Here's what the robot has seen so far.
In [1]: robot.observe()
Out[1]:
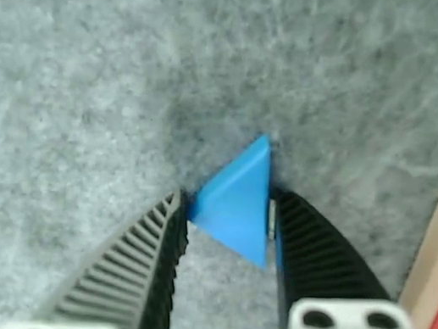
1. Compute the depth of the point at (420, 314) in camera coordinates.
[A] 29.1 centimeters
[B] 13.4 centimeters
B
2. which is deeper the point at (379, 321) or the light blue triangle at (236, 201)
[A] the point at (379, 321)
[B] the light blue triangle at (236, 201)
B
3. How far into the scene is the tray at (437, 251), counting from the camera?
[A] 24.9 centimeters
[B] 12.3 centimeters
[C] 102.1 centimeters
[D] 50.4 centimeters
B
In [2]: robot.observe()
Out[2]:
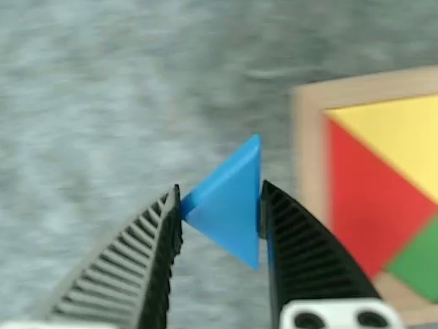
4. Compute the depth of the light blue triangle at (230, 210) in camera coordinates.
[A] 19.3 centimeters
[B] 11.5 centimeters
B
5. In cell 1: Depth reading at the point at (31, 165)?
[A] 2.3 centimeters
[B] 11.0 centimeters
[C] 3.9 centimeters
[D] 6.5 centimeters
B
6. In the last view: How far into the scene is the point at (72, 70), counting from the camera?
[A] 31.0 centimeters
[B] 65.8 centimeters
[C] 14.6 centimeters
C
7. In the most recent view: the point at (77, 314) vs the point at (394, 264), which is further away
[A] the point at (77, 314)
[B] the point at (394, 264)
B
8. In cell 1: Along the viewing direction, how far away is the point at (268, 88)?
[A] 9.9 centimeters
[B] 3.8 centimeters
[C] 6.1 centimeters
A
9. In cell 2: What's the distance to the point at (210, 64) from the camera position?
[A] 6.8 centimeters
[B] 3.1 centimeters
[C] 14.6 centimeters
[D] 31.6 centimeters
C
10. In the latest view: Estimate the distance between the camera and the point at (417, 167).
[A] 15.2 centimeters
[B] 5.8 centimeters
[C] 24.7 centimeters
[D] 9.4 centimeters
A
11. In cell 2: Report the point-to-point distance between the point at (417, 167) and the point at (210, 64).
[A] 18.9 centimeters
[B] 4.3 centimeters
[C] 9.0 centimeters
C
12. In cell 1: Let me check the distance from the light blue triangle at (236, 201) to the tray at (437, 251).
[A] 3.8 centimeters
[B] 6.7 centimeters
B
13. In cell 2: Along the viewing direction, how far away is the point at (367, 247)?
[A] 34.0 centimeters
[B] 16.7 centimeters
B
